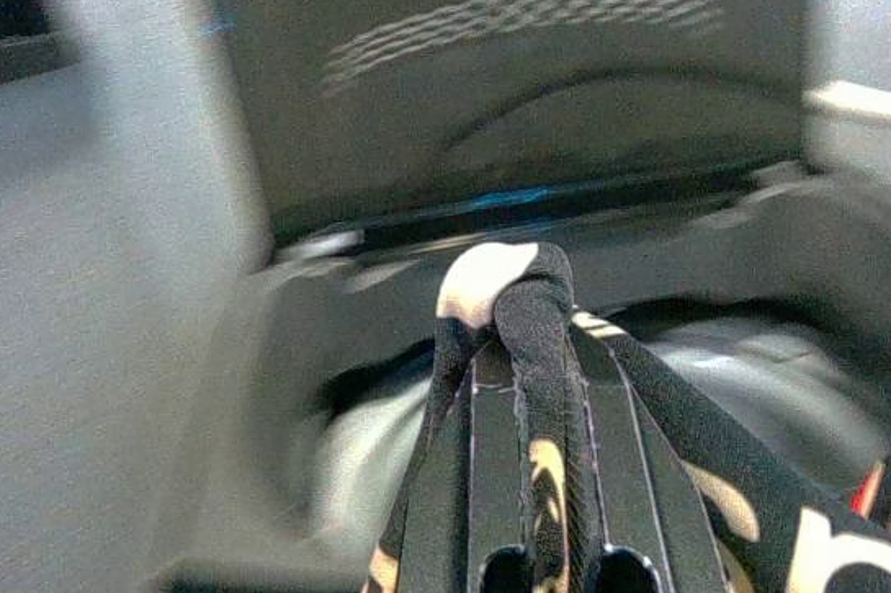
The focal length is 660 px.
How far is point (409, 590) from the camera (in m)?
0.064
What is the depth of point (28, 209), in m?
0.496
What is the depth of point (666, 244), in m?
0.473
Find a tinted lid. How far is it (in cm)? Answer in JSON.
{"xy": [443, 40], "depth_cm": 44.5}
